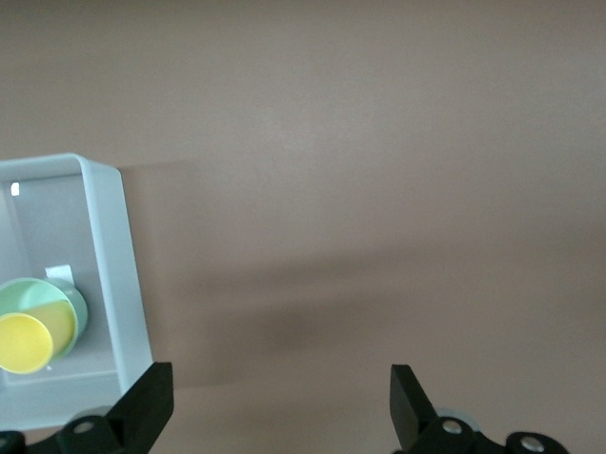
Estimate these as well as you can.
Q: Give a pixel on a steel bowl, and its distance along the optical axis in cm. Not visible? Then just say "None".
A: None
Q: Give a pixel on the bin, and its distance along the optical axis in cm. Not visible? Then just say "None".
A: [113, 255], 44.7 cm
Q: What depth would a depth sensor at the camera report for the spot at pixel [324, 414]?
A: About 55.3 cm.
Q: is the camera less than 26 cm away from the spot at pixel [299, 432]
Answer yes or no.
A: No.
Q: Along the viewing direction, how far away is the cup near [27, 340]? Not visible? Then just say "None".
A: About 44.6 cm.
